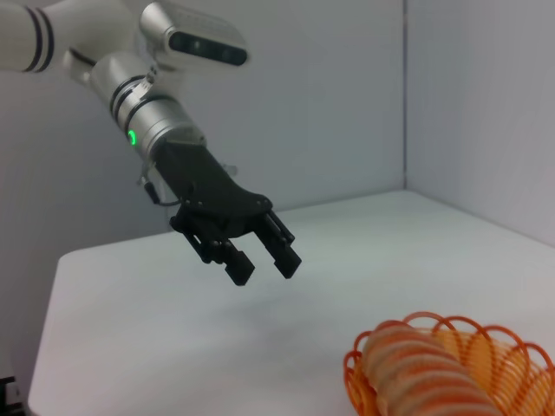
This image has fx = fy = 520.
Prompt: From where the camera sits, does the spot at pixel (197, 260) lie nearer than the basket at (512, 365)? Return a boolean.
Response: false

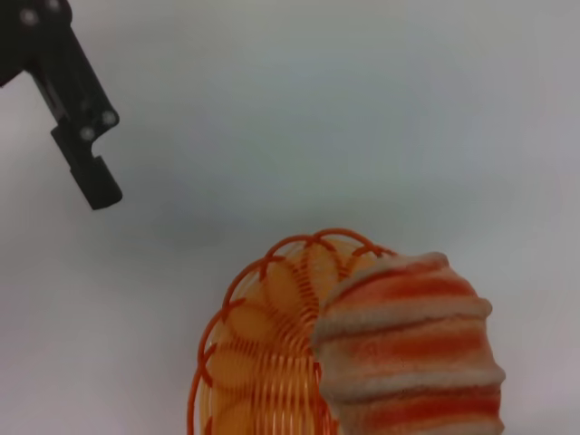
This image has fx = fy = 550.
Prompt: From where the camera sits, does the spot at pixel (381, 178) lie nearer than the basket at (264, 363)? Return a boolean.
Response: false

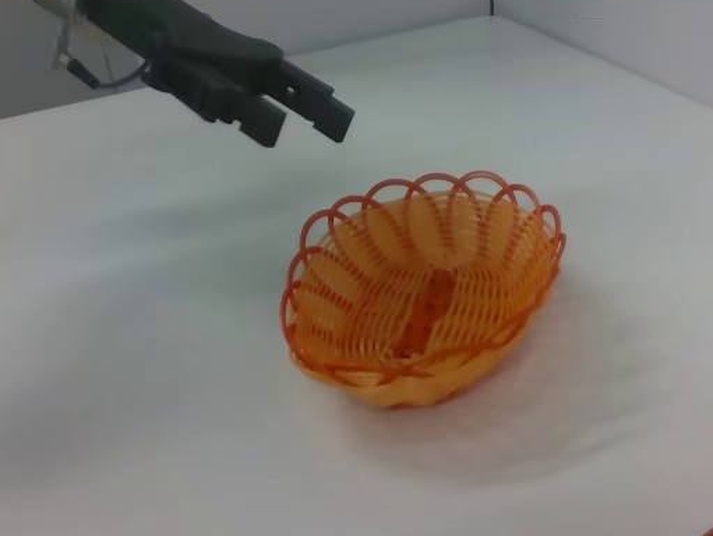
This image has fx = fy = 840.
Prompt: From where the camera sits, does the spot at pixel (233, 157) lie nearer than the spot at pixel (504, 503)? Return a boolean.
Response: false

